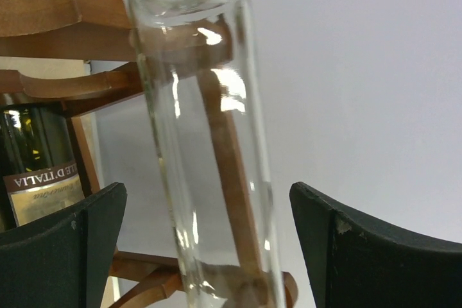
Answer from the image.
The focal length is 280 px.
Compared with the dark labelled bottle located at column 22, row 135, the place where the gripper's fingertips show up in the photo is lower.
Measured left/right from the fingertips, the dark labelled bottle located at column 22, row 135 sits 0.166 m to the left.
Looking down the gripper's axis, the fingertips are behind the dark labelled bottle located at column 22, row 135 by 0.089 m.
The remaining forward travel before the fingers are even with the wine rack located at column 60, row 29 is 0.020 m.
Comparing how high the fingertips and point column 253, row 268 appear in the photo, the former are higher.
